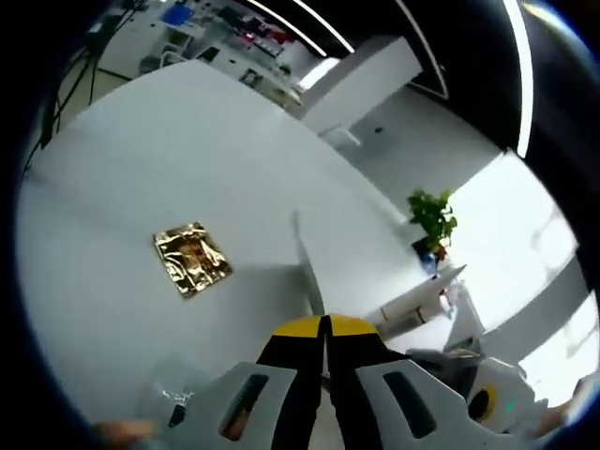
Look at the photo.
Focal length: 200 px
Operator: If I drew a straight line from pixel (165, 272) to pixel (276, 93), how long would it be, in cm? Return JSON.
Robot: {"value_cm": 468.9}
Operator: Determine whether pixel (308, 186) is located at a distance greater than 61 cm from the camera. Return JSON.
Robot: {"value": false}
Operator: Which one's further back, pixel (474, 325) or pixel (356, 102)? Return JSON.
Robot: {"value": "pixel (356, 102)"}
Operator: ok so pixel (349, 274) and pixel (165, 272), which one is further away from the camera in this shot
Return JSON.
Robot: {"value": "pixel (349, 274)"}
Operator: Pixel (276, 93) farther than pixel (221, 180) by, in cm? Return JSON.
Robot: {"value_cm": 332.0}
